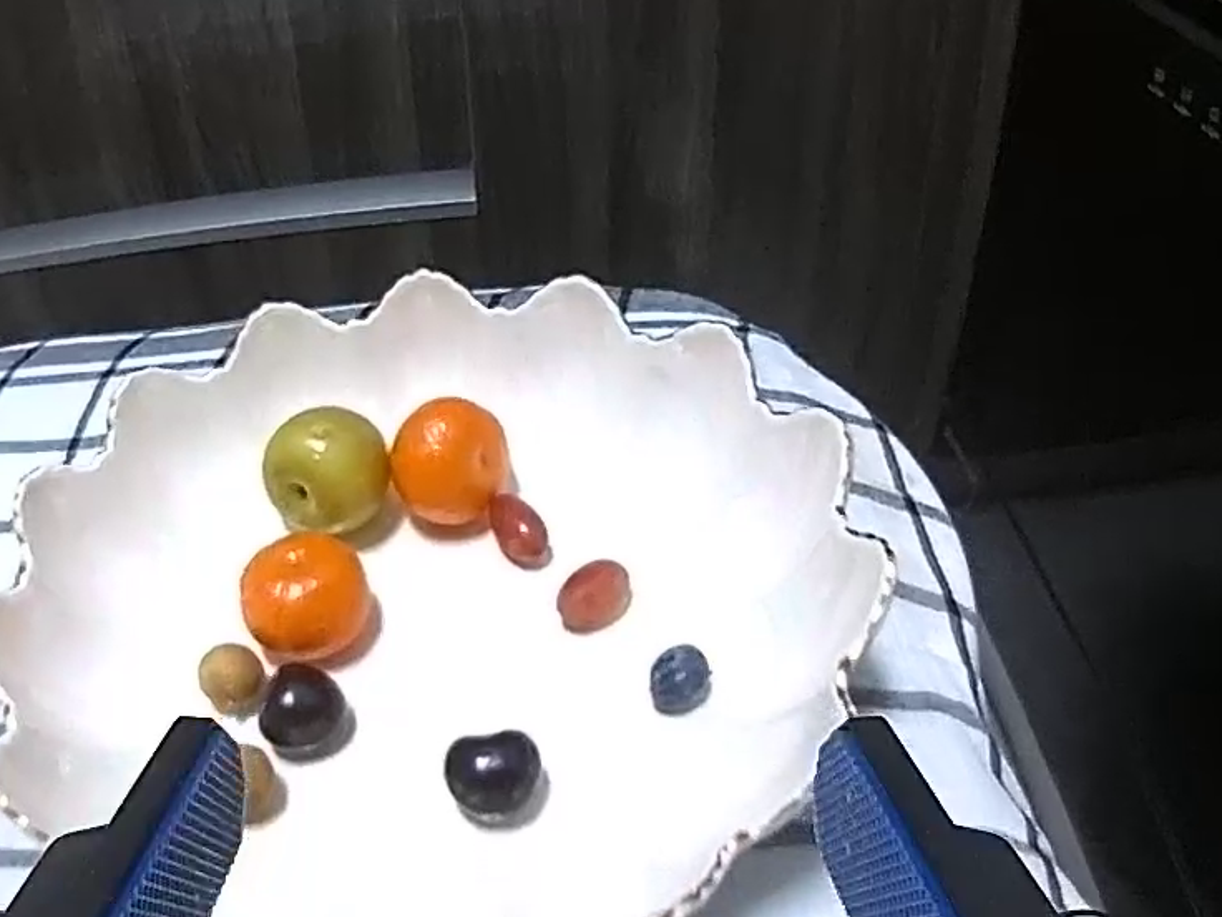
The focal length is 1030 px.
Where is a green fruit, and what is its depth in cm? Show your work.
Pixel: (326, 459)
Edges: (263, 470), (387, 470)
Size in the image = 387 − 263 = 124 px
Actual size ≈ 4.6 cm
Distance from the camera = focal length × actual size ÷ size in the image = 1030 × 4.6 ÷ 124 = 38.2 cm
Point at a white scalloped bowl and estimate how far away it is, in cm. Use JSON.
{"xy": [371, 894], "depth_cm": 27.3}
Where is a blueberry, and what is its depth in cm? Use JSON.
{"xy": [684, 670], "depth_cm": 31.0}
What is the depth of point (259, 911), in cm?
26.1
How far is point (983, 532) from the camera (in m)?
0.81
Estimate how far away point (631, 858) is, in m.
0.27
